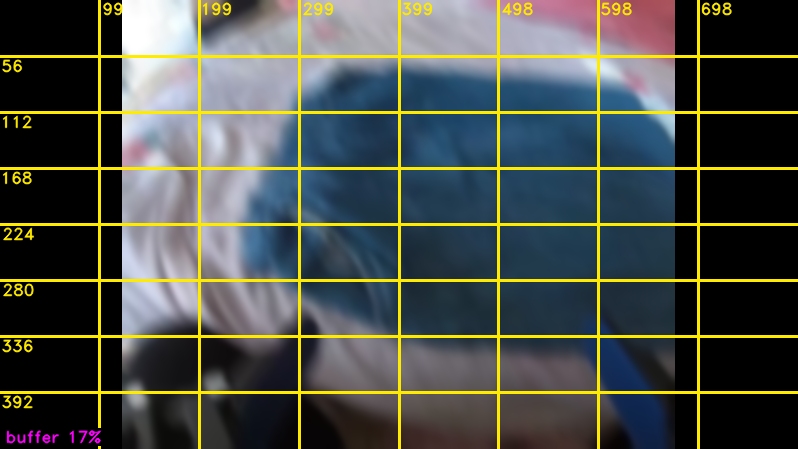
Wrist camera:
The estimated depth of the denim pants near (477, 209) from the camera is 21.4 cm.
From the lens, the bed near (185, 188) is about 25.0 cm away.
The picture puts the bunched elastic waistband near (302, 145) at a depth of 25.5 cm.
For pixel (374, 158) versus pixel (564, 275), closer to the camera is pixel (564, 275).
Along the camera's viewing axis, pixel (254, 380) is 7.3 cm out.
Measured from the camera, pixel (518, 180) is 23.3 cm away.
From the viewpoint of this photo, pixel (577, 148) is 25.4 cm away.
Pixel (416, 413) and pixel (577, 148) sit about 25.3 cm from each other.
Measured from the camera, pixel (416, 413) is 19.1 cm away.
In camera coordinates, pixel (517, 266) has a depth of 19.2 cm.
